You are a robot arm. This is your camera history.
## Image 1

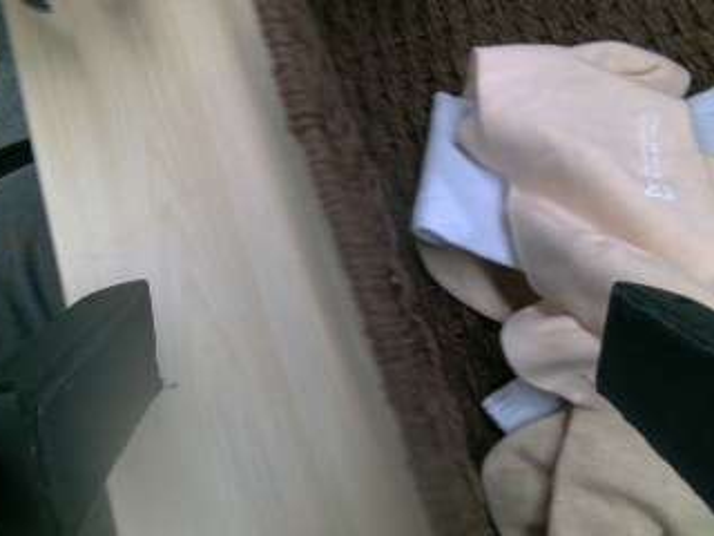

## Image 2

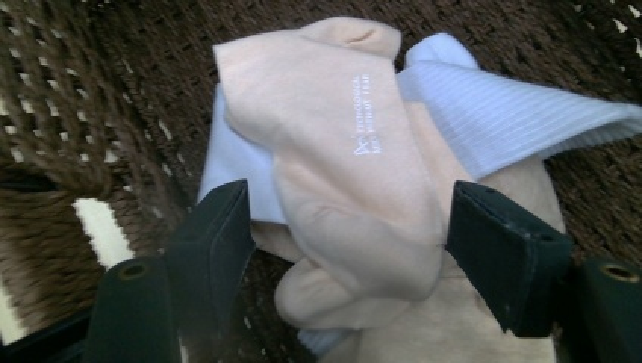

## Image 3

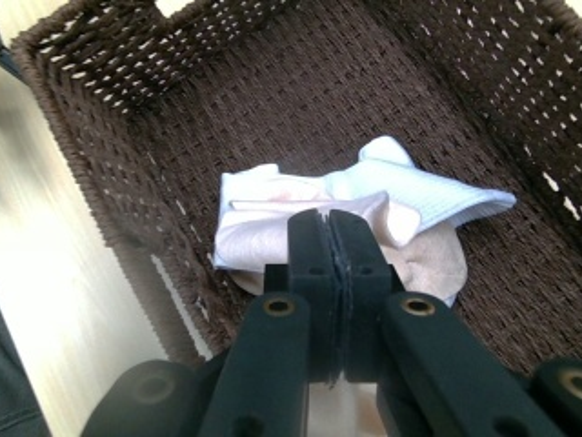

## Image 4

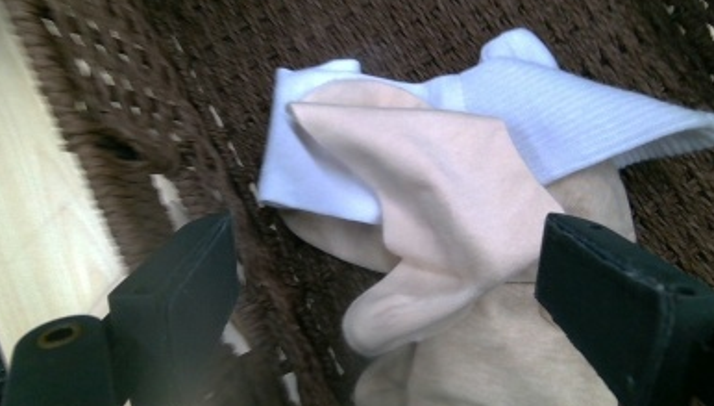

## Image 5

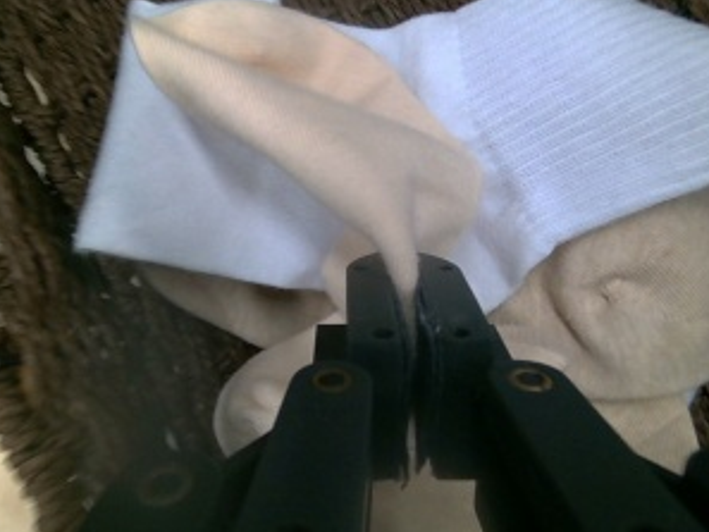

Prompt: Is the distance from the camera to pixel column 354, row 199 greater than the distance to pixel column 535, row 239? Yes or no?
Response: no

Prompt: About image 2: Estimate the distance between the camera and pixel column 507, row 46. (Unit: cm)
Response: The estimated depth of pixel column 507, row 46 from the camera is 18.7 centimeters.

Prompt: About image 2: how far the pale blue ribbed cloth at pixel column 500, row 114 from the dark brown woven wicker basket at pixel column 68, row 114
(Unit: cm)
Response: The distance of the pale blue ribbed cloth at pixel column 500, row 114 from the dark brown woven wicker basket at pixel column 68, row 114 is about 18.4 centimeters.

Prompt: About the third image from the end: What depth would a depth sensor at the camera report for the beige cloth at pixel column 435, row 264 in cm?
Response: From the lens, the beige cloth at pixel column 435, row 264 is about 25.7 centimeters away.

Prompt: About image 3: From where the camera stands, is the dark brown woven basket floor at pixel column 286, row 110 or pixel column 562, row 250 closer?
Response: From the camera's viewpoint, the closer of the dark brown woven basket floor at pixel column 286, row 110 and pixel column 562, row 250 is pixel column 562, row 250.

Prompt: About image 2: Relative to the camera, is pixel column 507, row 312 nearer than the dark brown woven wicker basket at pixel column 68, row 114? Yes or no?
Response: yes

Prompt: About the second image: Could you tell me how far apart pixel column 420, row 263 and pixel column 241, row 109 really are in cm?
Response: Straight-line distance, pixel column 420, row 263 to pixel column 241, row 109: 9.9 centimeters.

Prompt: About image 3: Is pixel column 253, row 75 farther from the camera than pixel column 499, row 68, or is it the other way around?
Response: Checking pixel column 253, row 75 against pixel column 499, row 68, the farther from the camera turns out to be pixel column 253, row 75.

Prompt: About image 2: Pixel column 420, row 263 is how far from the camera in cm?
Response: Pixel column 420, row 263 appears at a camera distance of 11.9 centimeters.

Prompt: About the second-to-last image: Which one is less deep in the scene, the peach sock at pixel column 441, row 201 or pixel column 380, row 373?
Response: Of the peach sock at pixel column 441, row 201 and pixel column 380, row 373, the camera is closer to the peach sock at pixel column 441, row 201.

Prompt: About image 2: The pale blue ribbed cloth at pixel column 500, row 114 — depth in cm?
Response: Judging by eye, the pale blue ribbed cloth at pixel column 500, row 114 is 14.4 centimeters from the camera.

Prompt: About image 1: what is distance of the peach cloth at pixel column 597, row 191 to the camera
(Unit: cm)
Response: The image puts the peach cloth at pixel column 597, row 191 at a depth of 17.4 centimeters.

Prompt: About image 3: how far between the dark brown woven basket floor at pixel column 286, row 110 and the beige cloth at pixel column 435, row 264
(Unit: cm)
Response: From the dark brown woven basket floor at pixel column 286, row 110 to the beige cloth at pixel column 435, row 264 it is 17.3 centimeters.

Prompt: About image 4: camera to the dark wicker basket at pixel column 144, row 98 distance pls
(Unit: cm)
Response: In camera coordinates, the dark wicker basket at pixel column 144, row 98 has a depth of 16.5 centimeters.

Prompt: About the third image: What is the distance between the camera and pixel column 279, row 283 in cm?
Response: The camera is separated from pixel column 279, row 283 by 8.8 centimeters.

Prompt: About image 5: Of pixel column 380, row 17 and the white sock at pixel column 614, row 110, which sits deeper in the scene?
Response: Of pixel column 380, row 17 and the white sock at pixel column 614, row 110, the more distant from the viewpoint is pixel column 380, row 17.

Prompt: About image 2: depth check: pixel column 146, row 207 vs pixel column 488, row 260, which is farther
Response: Out of pixel column 146, row 207 and pixel column 488, row 260, the one further from the camera is pixel column 146, row 207.

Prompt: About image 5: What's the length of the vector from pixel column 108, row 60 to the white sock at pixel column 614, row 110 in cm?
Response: The actual distance between pixel column 108, row 60 and the white sock at pixel column 614, row 110 is close to 15.0 centimeters.

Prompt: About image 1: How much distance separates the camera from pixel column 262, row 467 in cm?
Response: The distance between the lens and pixel column 262, row 467 is 23.1 centimeters.

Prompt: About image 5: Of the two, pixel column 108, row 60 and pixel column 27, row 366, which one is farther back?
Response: In terms of distance to the camera, between pixel column 108, row 60 and pixel column 27, row 366 the larger belongs to pixel column 108, row 60.

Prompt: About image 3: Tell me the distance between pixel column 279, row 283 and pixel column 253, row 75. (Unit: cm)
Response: From pixel column 279, row 283 to pixel column 253, row 75 it is 29.1 centimeters.

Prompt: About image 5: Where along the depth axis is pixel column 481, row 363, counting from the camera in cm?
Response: Pixel column 481, row 363 appears at a camera distance of 7.8 centimeters.

